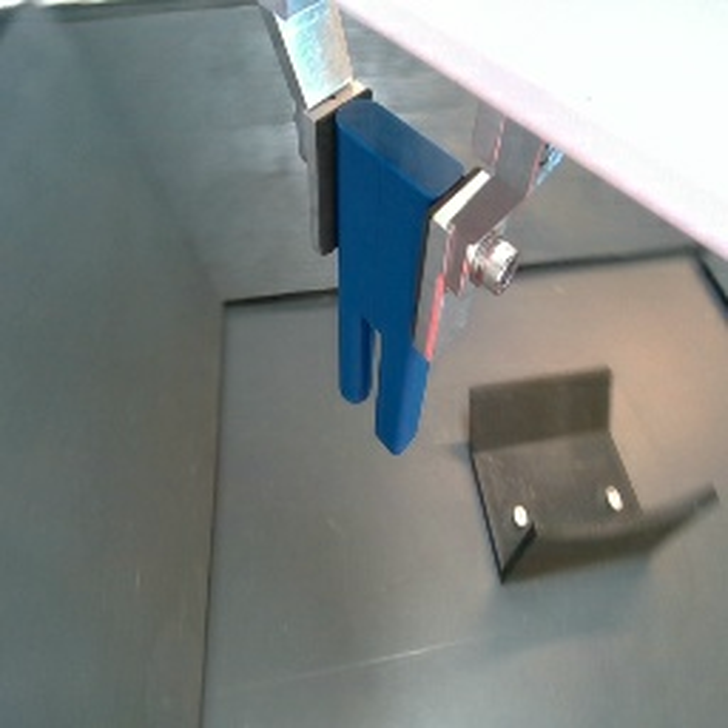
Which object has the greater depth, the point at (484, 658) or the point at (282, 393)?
the point at (282, 393)
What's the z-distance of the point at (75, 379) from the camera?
28.5 cm
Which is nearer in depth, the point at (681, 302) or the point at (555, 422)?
the point at (555, 422)
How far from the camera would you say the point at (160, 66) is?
40.0 cm
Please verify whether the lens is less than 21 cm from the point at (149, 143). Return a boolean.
false
